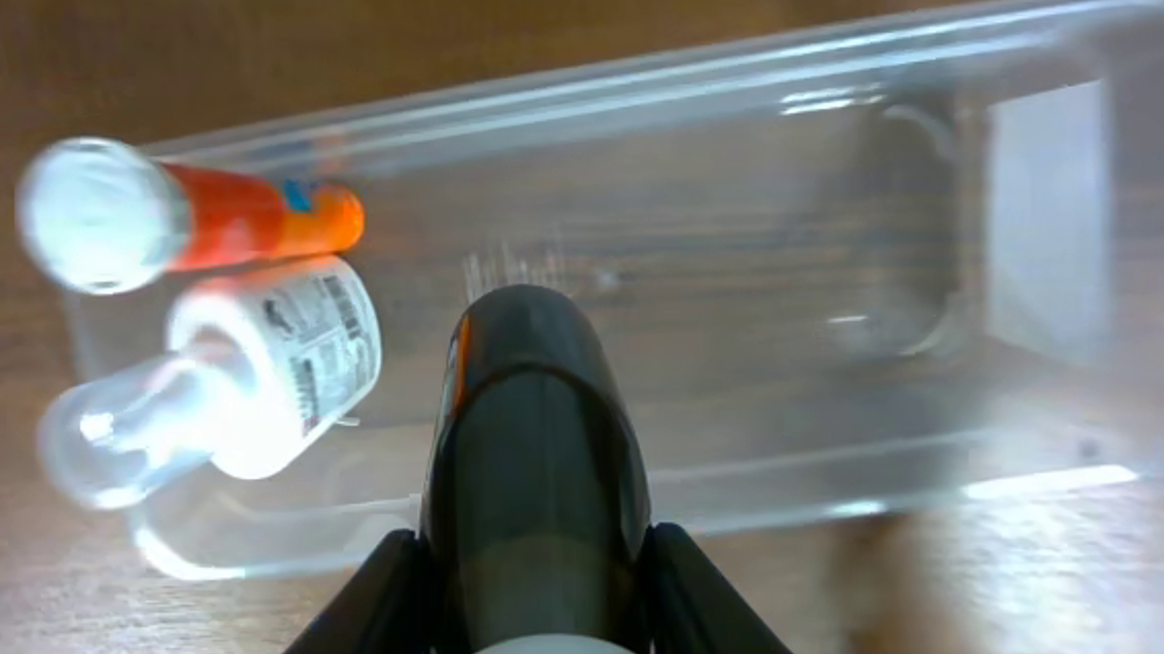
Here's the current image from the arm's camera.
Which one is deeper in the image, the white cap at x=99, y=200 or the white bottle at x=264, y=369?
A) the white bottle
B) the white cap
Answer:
A
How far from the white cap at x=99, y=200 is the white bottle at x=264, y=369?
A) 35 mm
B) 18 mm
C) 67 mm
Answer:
C
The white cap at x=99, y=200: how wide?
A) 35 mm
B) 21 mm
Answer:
A
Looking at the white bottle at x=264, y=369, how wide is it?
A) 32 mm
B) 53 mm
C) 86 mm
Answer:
B
